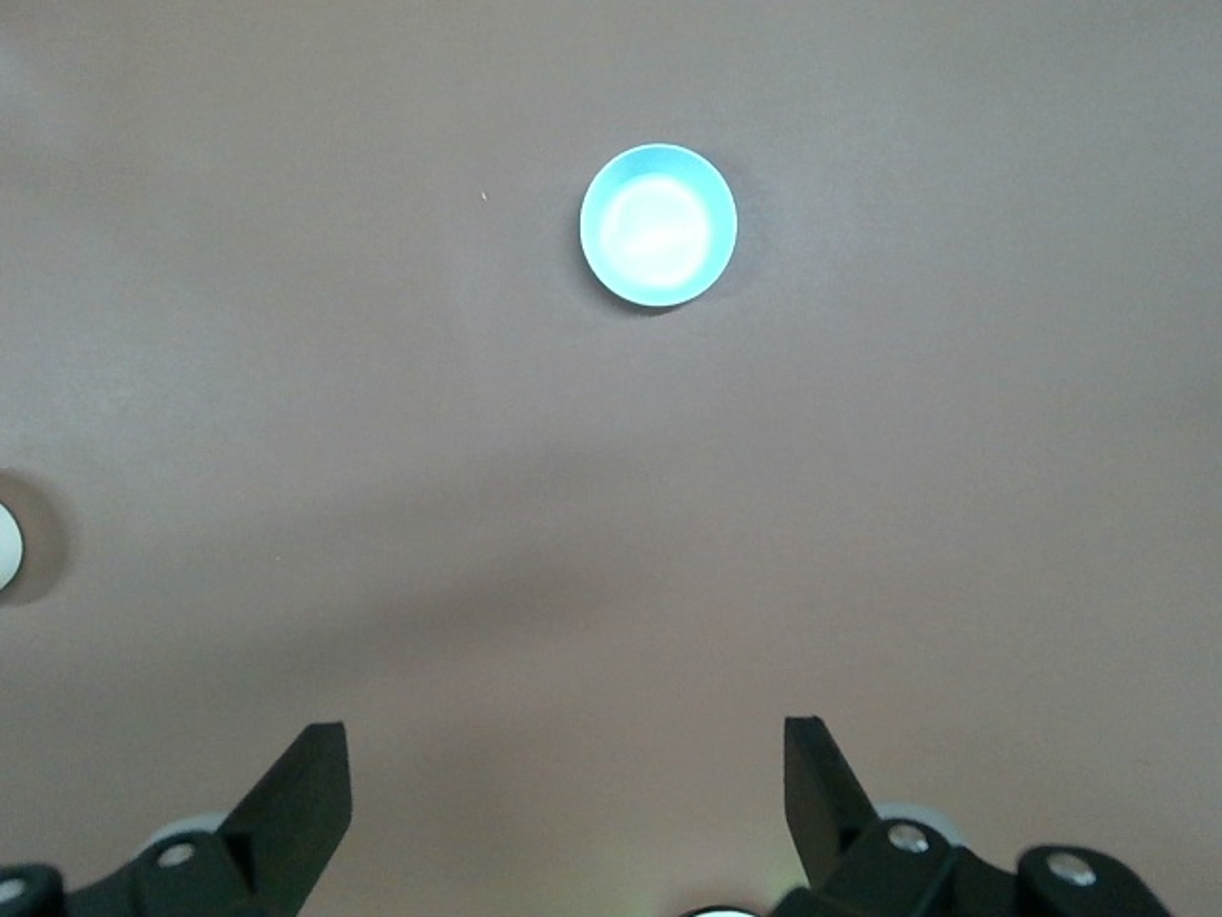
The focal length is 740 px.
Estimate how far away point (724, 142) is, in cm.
59.1
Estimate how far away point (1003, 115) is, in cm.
58.8
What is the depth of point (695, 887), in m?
0.693
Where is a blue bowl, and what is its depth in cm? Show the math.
Pixel: (659, 218)
Edges: (658, 144), (658, 306)
Span in pixels = 306 - 144 = 162 px
Physical span ≈ 12.2 cm
Depth = focal length × physical span / span in pixels = 740 × 12.2 / 162 = 55.7 cm
